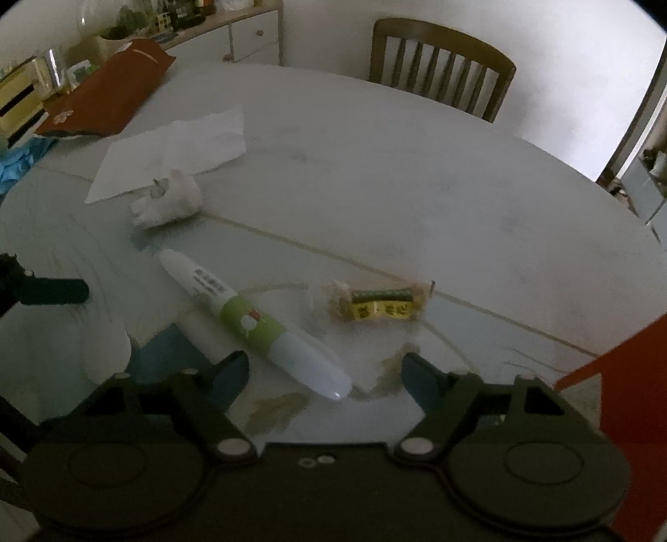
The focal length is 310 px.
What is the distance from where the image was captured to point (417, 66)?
0.801 metres

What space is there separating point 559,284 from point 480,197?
105 millimetres

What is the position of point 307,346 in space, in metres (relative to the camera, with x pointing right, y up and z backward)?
(-0.010, -0.031, -0.156)

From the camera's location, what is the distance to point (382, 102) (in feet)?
1.076

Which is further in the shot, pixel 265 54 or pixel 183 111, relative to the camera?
pixel 265 54

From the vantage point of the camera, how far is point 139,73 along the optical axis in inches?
12.78

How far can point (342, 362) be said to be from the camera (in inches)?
6.60

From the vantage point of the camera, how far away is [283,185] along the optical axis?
23.8cm

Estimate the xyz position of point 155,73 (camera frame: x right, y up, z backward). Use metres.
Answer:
(-0.268, 0.331, -0.347)

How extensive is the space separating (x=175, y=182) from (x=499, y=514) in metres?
0.243

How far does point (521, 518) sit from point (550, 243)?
0.894 feet

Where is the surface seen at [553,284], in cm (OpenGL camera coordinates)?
(18.4, 0.0, -20.4)

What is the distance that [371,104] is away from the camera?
0.322 m

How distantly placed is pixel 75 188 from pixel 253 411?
0.977 feet

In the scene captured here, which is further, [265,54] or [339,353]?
[265,54]

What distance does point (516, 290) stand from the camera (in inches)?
7.82

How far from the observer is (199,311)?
0.583ft

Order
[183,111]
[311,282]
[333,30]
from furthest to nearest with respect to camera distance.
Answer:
[333,30] > [183,111] > [311,282]

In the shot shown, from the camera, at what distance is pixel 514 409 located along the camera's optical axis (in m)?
0.065

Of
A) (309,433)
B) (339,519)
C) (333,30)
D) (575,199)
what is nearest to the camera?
(339,519)

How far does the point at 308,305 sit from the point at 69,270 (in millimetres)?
198

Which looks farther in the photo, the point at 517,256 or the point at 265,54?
the point at 265,54

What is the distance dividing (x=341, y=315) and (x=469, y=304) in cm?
8.7
